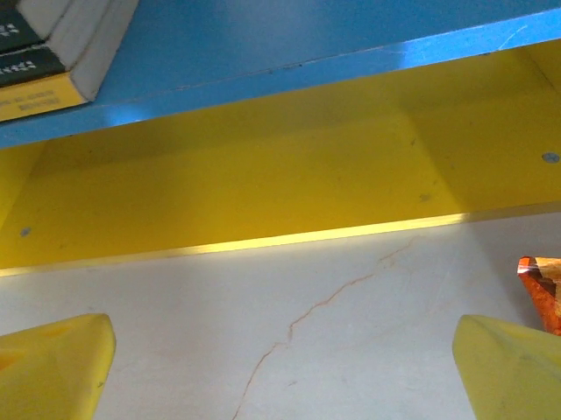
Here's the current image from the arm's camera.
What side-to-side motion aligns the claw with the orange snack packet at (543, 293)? right by 5.1 inches
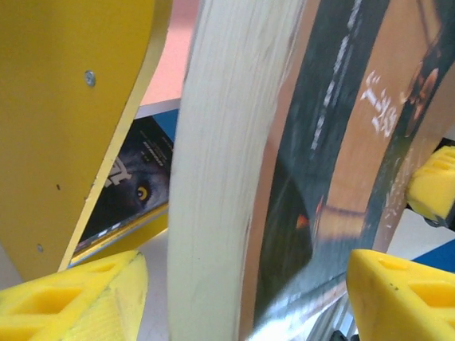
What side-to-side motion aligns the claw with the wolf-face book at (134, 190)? left by 5.9 inches
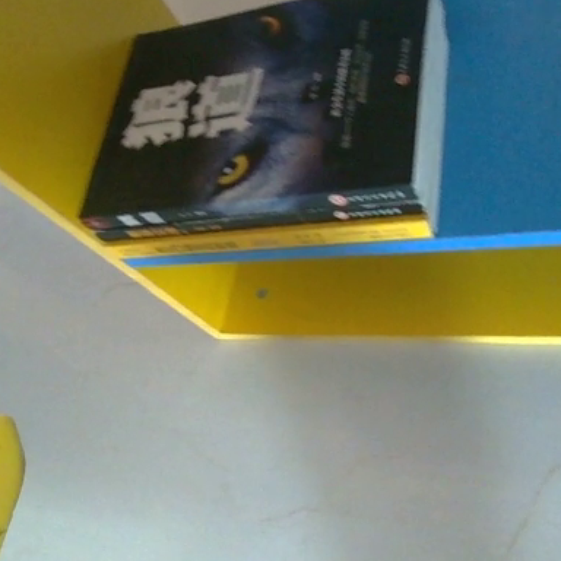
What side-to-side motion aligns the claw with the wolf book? left by 0.7 inches
